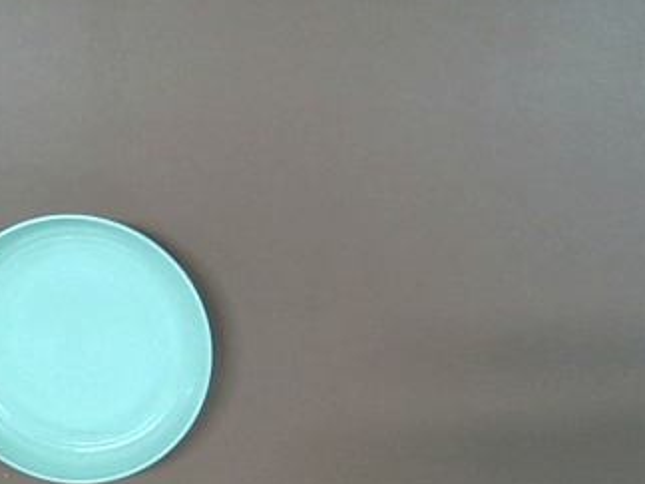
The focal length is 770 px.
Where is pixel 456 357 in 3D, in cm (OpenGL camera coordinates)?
(9.8, -8.7, -58.8)

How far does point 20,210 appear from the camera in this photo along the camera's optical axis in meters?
0.539

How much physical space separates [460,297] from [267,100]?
20.0 cm

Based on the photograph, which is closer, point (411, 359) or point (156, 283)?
point (156, 283)

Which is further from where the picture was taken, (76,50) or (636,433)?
(636,433)

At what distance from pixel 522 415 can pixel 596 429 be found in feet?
0.189

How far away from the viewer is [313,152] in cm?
55.9

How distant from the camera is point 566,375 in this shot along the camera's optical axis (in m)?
0.598

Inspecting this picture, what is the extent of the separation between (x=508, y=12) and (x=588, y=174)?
127 mm

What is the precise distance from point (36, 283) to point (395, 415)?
28.5 cm

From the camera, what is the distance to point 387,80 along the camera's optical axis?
1.834ft

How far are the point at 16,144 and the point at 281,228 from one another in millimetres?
199

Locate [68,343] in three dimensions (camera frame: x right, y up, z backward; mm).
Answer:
(-188, -75, -549)

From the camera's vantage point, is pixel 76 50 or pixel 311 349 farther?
pixel 311 349

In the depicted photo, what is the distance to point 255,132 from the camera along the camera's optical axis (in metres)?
0.553

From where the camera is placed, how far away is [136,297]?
55.0 centimetres

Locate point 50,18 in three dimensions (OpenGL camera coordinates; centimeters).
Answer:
(-18.9, 15.5, -52.7)

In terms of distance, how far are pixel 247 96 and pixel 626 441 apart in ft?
1.261

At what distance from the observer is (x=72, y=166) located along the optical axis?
1.772ft

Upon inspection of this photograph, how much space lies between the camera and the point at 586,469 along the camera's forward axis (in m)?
0.609

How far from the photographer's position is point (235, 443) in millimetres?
577
